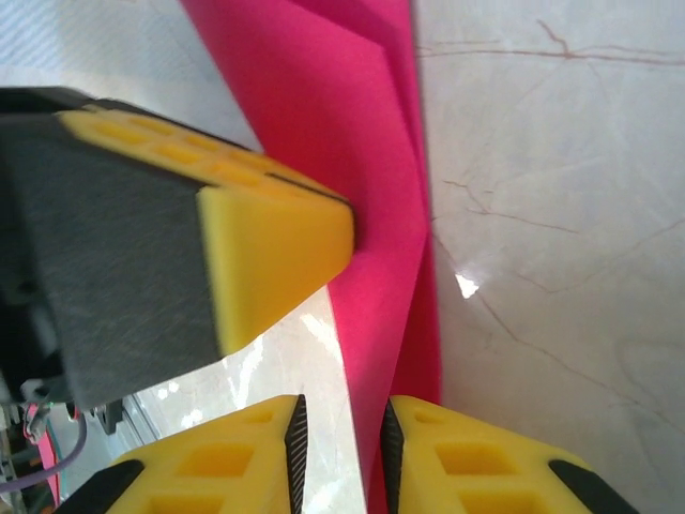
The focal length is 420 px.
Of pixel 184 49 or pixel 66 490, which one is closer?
pixel 184 49

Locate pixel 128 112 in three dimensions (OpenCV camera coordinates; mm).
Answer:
(-49, -35, 99)

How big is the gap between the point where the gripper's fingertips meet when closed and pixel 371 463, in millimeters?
36

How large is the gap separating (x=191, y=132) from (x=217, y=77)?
0.044 metres

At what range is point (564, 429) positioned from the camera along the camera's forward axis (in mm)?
79

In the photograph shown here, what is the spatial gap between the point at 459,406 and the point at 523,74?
0.228ft

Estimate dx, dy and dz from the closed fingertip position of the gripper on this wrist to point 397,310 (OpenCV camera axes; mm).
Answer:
(13, -23, 7)

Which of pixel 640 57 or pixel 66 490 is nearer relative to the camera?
pixel 640 57

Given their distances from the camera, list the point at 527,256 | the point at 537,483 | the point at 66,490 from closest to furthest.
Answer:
the point at 537,483, the point at 527,256, the point at 66,490

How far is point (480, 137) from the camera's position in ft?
0.263

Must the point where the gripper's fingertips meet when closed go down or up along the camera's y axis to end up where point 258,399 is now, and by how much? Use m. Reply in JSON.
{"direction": "down", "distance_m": 0.019}

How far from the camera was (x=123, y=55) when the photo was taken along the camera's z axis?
0.633 ft

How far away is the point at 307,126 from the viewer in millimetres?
110

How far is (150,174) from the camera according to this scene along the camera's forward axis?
0.070 meters

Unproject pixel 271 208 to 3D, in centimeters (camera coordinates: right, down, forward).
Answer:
(-1.3, -1.0, 8.0)

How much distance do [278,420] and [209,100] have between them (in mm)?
115

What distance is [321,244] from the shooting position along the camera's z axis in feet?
0.306

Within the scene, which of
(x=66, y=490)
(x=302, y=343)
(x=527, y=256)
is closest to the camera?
(x=527, y=256)

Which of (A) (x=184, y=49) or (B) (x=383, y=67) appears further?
(A) (x=184, y=49)

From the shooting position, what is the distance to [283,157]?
0.120m

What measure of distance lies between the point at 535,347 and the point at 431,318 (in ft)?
0.074

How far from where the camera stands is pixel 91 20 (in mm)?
214

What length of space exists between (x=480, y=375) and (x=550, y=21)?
67 mm

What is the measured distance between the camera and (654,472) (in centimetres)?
6.9

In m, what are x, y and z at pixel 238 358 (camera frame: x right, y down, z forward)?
(-0.039, 0.040, 0.167)

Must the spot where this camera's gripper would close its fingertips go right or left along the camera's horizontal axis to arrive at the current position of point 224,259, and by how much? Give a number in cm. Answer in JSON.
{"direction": "left", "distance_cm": 2.2}

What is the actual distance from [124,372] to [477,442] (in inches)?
2.69
